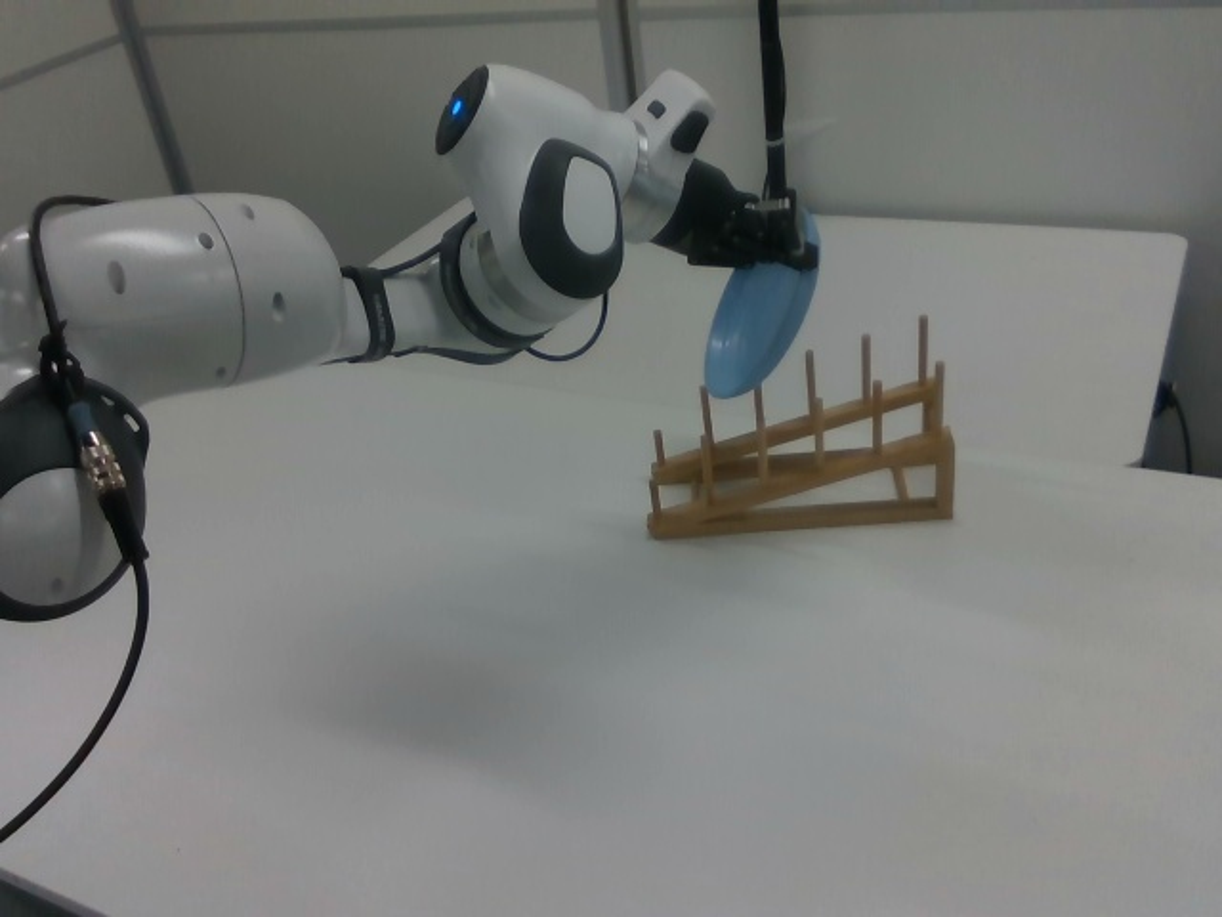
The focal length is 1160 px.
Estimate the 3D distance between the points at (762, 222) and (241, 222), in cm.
45.4
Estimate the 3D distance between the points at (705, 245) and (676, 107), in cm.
11.5
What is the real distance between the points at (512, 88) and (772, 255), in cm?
29.7
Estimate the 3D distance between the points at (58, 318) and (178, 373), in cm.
6.8
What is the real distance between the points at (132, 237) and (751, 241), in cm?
51.5
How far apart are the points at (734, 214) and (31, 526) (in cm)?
59.0
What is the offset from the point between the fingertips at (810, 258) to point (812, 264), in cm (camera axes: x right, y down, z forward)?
0.0, 0.7, -1.2
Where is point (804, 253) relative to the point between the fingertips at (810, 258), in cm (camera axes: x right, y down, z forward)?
-0.9, 0.0, -2.6
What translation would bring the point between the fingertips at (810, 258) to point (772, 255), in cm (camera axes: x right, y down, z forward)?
-3.7, 0.1, -2.5
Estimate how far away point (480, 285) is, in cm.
82.1
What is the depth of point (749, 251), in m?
0.986
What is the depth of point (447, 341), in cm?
86.2
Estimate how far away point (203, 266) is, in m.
0.612
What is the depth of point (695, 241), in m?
0.924
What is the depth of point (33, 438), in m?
0.532
